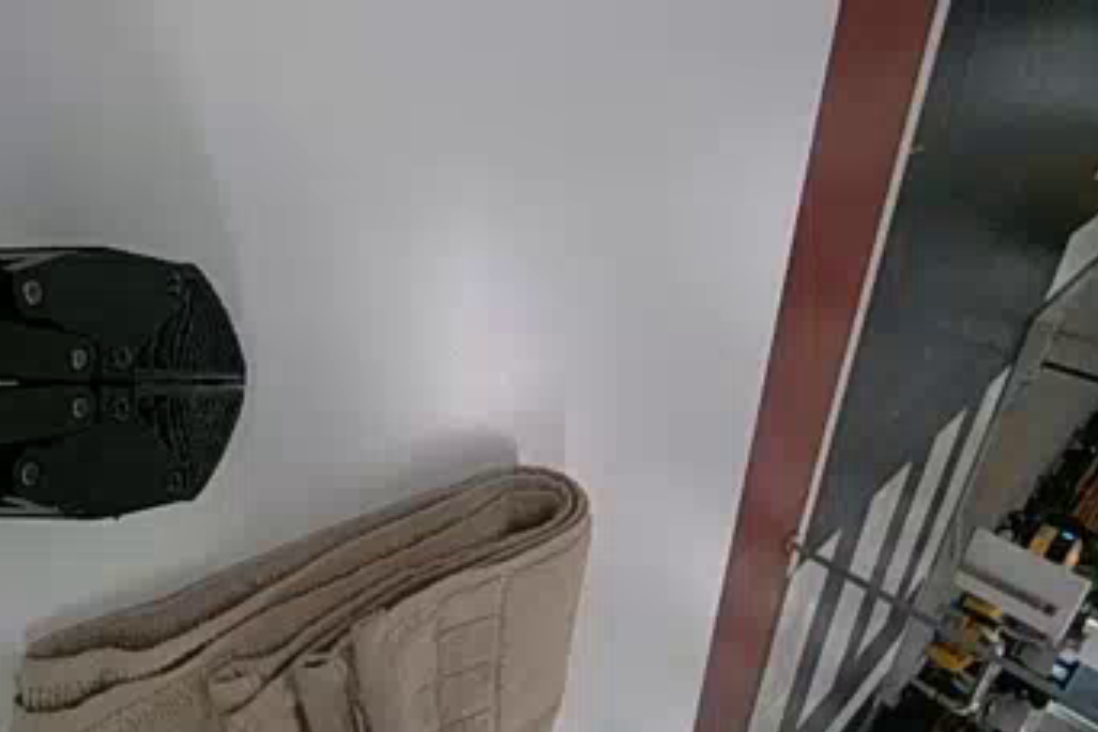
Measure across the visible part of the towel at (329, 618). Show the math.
Actual span: about 20.4 cm
Edges: (88, 618), (573, 618)
Span in pixels = 573 - 88 = 485 px
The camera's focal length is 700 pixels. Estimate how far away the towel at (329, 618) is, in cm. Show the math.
Distance = focal length * actual span / span in pixels = 700 * 20.4 / 485 = 29.4 cm
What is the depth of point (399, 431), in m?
0.29
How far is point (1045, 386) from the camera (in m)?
6.71
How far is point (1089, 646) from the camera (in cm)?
1040.4
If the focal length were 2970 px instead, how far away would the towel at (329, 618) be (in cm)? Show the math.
Distance = focal length * actual span / span in pixels = 2970 * 20.4 / 485 = 124.9 cm
